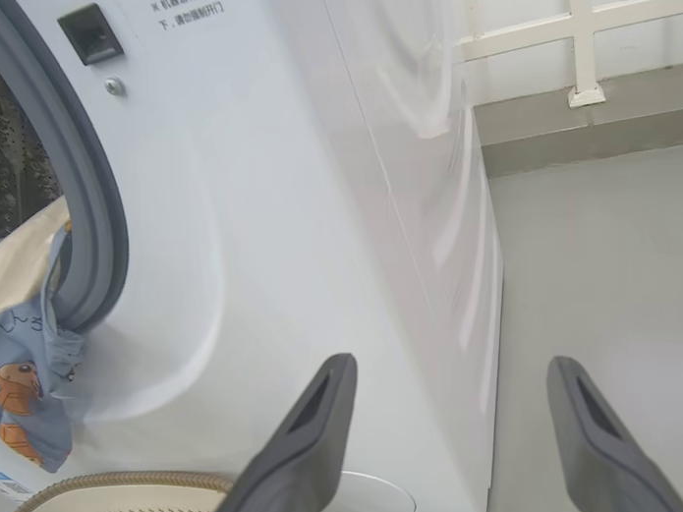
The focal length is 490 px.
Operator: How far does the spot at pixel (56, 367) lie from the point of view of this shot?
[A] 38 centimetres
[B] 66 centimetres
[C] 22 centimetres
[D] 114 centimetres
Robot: A
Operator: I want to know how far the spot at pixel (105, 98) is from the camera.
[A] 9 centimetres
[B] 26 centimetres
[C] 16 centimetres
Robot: B
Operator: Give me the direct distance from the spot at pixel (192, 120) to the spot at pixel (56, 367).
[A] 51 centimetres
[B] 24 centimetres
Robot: B
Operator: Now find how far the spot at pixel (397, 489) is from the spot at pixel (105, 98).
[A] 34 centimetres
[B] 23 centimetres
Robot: A
